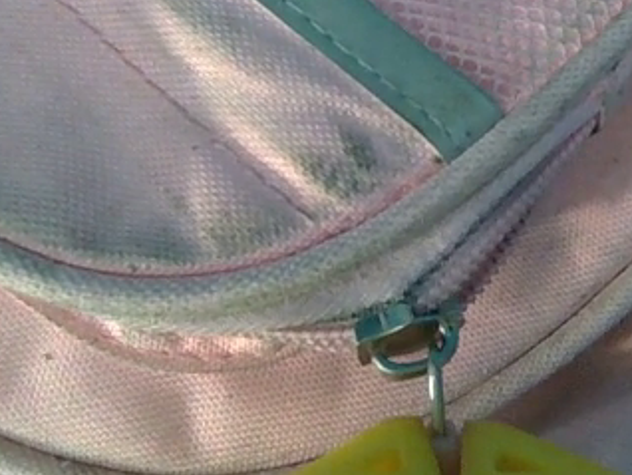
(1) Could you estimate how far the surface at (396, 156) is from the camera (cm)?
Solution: Roughly 9.3cm.
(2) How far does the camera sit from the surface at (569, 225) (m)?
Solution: Roughly 0.106m.
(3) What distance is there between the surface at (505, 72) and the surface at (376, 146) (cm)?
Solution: Roughly 2.0cm.
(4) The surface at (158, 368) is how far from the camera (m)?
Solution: Roughly 0.110m.
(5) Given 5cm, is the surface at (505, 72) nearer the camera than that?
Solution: No.
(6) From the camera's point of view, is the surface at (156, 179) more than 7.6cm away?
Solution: Yes.
